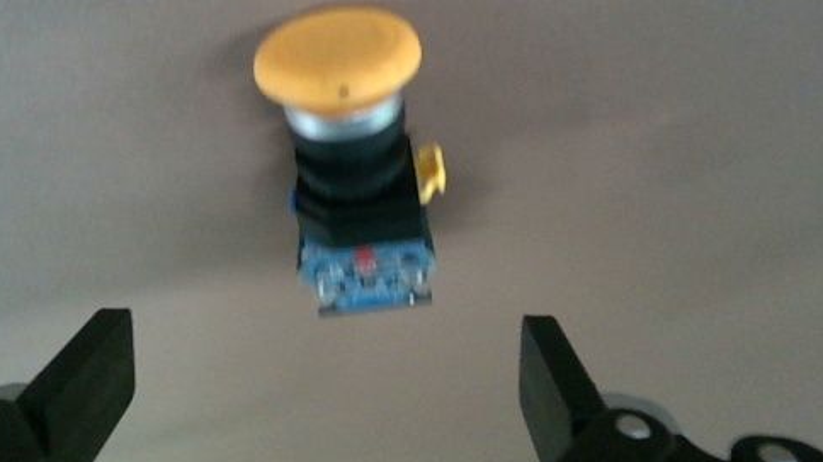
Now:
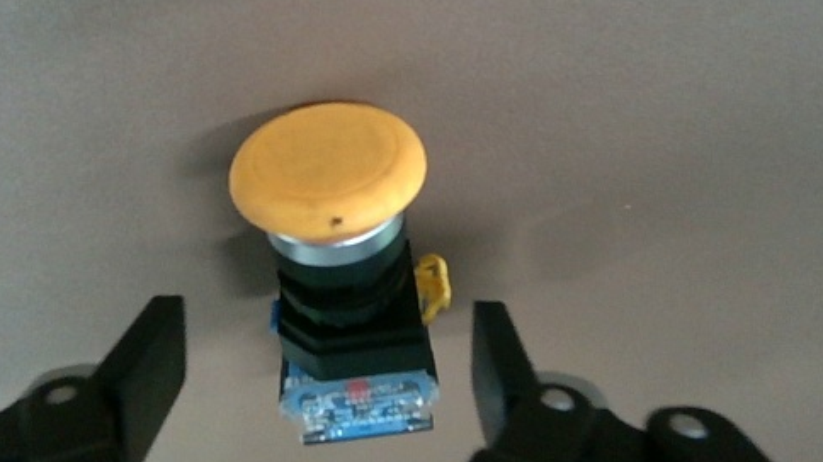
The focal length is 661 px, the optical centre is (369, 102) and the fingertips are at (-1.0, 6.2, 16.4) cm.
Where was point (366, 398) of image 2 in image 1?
[372, 268]
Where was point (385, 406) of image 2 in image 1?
[388, 278]
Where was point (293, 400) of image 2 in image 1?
[309, 271]
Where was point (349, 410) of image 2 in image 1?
[357, 281]
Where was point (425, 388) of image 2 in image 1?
[424, 261]
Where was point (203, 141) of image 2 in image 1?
[228, 44]
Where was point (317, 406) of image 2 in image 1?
[329, 278]
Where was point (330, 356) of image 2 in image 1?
[340, 226]
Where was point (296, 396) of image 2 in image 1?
[312, 268]
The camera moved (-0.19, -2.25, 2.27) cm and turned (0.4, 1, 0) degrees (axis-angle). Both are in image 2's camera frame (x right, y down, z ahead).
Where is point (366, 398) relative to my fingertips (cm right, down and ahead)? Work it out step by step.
Match in image 1: (372, 268)
Lens distortion: small
Without the rotation = (372, 268) rotated by (-0.4, -1, 0) degrees = (360, 273)
Disparity in y = 273 - 398 = -125 px
Pixels from centre = 273 - 102 = 171 px
Depth = (focal length * move down - pixels from centre * move ahead) / disparity = (661 * (-2.25) - 171 * 2.27) / (-125) = (-1487.25 - 388.17) / (-125) = -1875.42 / (-125) = 15.0 cm
Right of the camera = (x - centre x) * depth / focal length = (366 - 369) * 15.0 / 661 = -0.1 cm
Down from the camera = (y - centre y) * depth / focal length = (398 - 102) * 15.0 / 661 = 6.7 cm
Offset = (right, down, depth) - fingertips = (-0.1, 6.7, 15.0) - (-1.0, 6.2, 16.4) = (0.9, 0.5, -1.4) cm
Between the fingers? yes
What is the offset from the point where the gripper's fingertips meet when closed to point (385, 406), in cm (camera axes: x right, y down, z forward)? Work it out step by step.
Match in image 1: (388, 278)
Lens distortion: small
Without the rotation = (388, 278) rotated by (-0.4, -1, 0) degrees = (376, 283)
Disparity in y = 283 - 406 = -123 px
Pixels from centre = 283 - 102 = 181 px
Depth = (focal length * move down - pixels from centre * move ahead) / disparity = (661 * (-2.25) - 181 * 2.27) / (-123) = (-1487.25 - 410.87) / (-123) = -1898.12 / (-123) = 15.4 cm
Right of the camera = (x - centre x) * depth / focal length = (385 - 369) * 15.4 / 661 = 0.4 cm
Down from the camera = (y - centre y) * depth / focal length = (406 - 102) * 15.4 / 661 = 7.1 cm
Offset = (right, down, depth) - fingertips = (0.4, 7.1, 15.4) - (-1.0, 6.2, 16.4) = (1.4, 0.9, -1.0) cm
Between the fingers? yes
